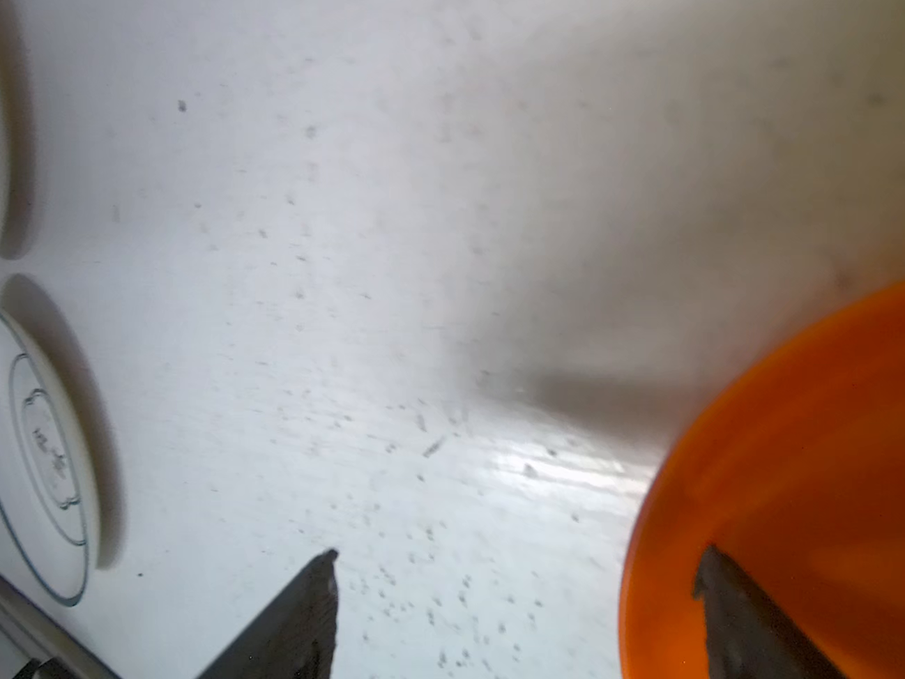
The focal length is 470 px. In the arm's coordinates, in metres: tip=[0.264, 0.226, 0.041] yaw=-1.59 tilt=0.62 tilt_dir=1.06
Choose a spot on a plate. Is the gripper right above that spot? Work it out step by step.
Plate: pixel (23, 419)
Going straight down, the gripper lands at: (576, 505)
Error right in the picture ≈ -0.388 m
Error up in the picture ≈ -0.055 m, ignoring height (the point only appears above the landing spot because of the viewpoint)
Picture right, in the arm's axes = (cos(yaw), sin(yaw)) = (cos(-1.59), sin(-1.59)) = (-0.019, -1.000)
Picture up, in the arm's axes = (-sin(yaw), cos(yaw)) = (1.000, -0.019)
Move = error right × picture right + error up × picture up = -0.388 × (-0.019, -1.000) + (-0.055) × (1.000, -0.019) = (-0.048, 0.389) m
Goal = tip + move = (0.264, 0.226) + (-0.048, 0.389) = (0.216, 0.615) m
Distance to move = √((-0.048)² + 0.389²) = 0.392 m
Lined up (within 0.02 m)? 0.392 ≥ 0.02, so no
